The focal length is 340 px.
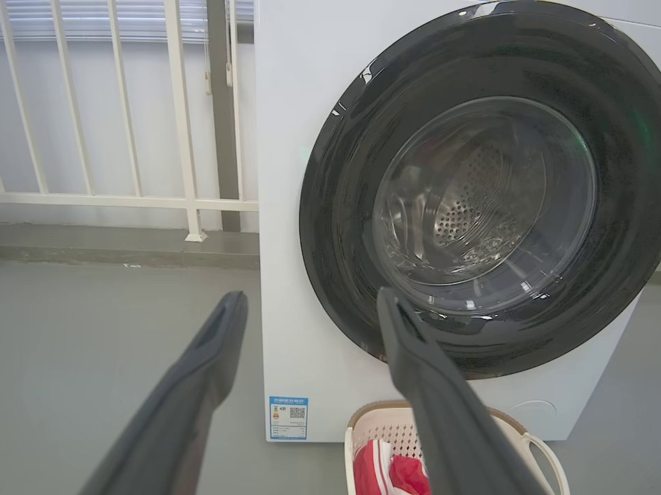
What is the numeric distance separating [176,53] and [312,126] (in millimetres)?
863

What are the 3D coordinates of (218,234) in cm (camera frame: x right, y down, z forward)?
(-42.0, -4.7, 125.2)

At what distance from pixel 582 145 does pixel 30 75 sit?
4.727 ft

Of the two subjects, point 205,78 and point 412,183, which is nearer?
point 412,183

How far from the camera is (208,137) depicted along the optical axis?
1.116 metres

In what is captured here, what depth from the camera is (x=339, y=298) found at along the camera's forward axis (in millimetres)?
439

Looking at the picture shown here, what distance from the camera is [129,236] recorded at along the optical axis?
1237 millimetres

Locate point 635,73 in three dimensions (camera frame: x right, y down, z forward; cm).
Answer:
(31.4, -18.0, 34.1)

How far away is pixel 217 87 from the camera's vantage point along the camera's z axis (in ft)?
3.374

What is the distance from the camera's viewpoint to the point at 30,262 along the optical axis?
115.9cm

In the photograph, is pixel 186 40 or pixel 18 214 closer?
pixel 186 40

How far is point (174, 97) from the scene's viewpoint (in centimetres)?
103.2

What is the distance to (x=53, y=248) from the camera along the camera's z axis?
3.719ft

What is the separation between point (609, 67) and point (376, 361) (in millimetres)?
463

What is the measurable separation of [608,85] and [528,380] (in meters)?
0.450

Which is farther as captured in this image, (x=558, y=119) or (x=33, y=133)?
(x=33, y=133)

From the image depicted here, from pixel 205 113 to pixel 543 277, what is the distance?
1.044 m

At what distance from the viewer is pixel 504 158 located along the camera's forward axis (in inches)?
17.54

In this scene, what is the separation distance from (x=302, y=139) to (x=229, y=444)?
0.550m

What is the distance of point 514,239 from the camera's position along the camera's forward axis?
19.84 inches

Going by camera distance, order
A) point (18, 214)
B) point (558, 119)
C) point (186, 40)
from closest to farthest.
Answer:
point (558, 119) → point (186, 40) → point (18, 214)

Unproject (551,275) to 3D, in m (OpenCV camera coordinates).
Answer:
(0.307, 0.039, 0.483)

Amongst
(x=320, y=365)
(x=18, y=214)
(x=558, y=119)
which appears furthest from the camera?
(x=18, y=214)
